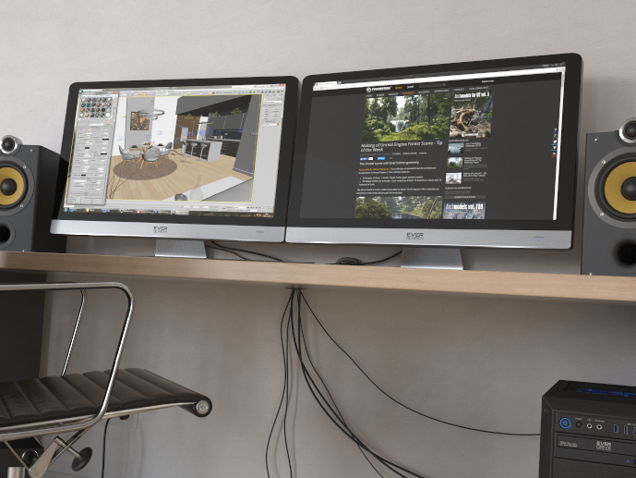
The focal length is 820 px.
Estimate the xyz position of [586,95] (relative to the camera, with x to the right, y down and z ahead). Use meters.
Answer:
(0.66, -0.35, 2.07)

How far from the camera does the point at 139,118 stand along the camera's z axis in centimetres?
234

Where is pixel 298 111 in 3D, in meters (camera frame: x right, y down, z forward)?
(-0.05, -0.35, 2.25)

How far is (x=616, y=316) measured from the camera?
78.9 inches

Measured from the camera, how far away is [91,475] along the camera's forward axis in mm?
2458

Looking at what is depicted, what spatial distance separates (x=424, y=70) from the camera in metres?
2.09

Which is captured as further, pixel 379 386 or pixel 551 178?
pixel 379 386

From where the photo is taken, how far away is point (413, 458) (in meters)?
2.13

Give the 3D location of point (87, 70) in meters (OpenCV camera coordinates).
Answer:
(-0.74, -0.54, 2.60)

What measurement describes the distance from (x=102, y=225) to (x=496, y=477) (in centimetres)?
126

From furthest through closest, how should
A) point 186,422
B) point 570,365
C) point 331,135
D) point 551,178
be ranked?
point 186,422 → point 331,135 → point 570,365 → point 551,178

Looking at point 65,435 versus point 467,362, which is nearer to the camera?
point 467,362

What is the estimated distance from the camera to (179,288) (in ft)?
7.92

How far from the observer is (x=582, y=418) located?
148cm

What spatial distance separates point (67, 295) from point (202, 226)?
0.61m

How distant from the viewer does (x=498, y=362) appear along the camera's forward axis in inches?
82.1

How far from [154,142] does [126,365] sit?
2.24 ft

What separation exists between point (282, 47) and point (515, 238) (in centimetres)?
91

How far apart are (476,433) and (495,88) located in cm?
86

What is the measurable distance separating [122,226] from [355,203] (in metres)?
0.68

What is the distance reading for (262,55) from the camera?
2389 mm

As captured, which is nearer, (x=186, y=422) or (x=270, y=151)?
(x=270, y=151)

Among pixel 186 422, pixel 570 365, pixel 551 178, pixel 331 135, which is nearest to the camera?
pixel 551 178
